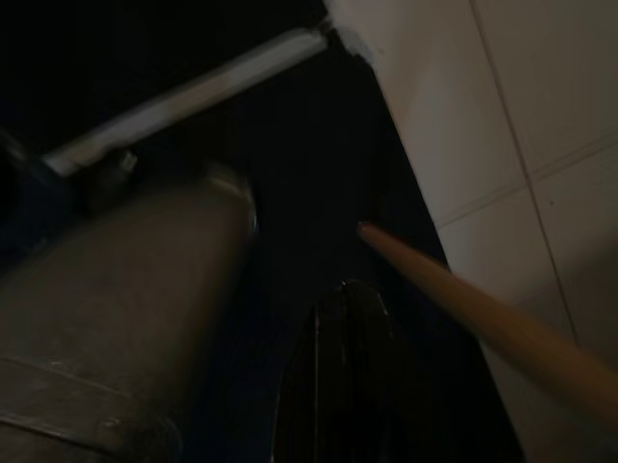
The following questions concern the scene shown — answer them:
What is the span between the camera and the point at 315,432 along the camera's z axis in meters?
0.063

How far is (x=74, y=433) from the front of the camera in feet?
0.274

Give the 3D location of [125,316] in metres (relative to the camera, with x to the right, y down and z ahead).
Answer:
(-0.053, 0.026, 0.112)

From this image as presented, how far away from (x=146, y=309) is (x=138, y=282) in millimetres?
11

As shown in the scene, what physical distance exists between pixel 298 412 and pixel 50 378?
63 mm

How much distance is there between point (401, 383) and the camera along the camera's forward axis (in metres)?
0.068

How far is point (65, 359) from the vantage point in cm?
9.4

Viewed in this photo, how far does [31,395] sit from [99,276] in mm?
39

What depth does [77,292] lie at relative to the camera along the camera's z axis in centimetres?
11.0

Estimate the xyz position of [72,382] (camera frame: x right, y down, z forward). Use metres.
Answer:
(-0.055, 0.037, 0.092)

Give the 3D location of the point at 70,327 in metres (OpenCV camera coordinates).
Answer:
(-0.062, 0.026, 0.101)

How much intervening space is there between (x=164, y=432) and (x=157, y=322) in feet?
0.103

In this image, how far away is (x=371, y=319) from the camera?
0.082m

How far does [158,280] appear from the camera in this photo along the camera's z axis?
0.130 metres

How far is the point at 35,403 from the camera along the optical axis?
0.279 ft

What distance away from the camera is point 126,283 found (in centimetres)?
12.2

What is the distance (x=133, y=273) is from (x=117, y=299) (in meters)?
0.013

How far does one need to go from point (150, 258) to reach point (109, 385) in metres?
0.050
